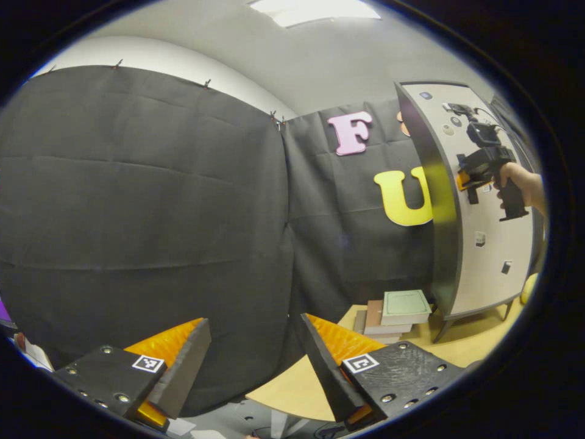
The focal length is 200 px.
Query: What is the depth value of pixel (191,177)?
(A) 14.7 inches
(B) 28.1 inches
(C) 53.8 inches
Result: (B) 28.1 inches
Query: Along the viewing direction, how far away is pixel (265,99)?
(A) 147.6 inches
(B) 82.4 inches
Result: (B) 82.4 inches
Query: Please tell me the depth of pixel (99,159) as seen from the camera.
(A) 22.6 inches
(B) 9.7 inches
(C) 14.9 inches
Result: (C) 14.9 inches
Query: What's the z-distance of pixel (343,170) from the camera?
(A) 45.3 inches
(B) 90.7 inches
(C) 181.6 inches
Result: (A) 45.3 inches
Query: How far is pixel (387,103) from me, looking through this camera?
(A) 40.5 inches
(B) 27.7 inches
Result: (A) 40.5 inches
